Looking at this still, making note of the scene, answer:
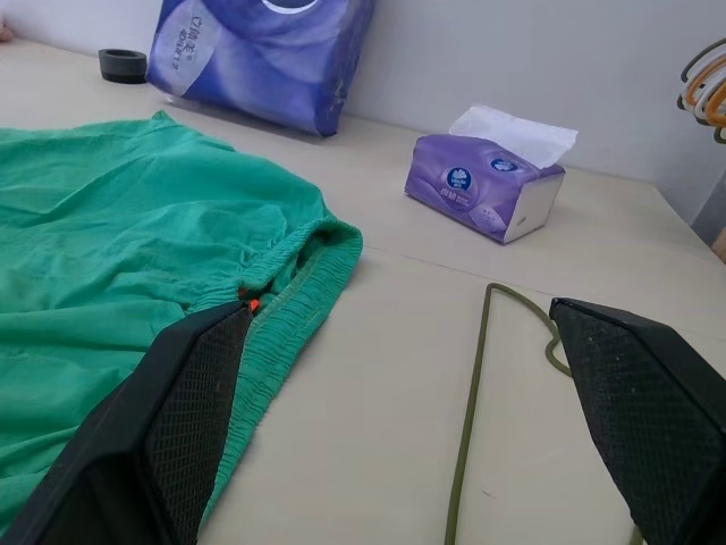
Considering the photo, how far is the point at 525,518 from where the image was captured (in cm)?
17.4

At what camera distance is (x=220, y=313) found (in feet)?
0.29

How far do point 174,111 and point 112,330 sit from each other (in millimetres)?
439

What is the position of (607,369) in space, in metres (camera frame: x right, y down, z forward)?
(0.045, 0.018, 0.081)

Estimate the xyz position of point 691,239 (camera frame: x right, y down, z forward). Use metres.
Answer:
(0.374, -0.039, 0.499)

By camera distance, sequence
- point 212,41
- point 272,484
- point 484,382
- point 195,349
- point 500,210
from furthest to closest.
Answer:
point 212,41 > point 500,210 > point 484,382 > point 272,484 > point 195,349

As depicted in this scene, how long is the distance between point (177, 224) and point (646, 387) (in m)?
0.29

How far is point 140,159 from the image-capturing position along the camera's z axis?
36.3cm

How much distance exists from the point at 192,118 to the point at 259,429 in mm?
474

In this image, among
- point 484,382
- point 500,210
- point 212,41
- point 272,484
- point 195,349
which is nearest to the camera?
point 195,349

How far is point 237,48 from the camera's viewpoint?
53.6 centimetres

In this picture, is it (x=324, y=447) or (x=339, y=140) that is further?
(x=339, y=140)

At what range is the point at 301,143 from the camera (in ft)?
1.76

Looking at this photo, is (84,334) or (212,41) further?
(212,41)

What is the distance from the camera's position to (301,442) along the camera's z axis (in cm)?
18.7

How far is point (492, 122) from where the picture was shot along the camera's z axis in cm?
45.8

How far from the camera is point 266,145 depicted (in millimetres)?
511

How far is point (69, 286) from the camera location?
238 millimetres

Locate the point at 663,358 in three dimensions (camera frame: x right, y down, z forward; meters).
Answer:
(0.047, 0.013, 0.069)

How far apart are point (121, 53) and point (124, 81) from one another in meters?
0.06

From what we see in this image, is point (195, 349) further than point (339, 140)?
No

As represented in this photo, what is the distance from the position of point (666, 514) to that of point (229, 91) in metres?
0.58

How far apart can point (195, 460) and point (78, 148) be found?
41.8cm
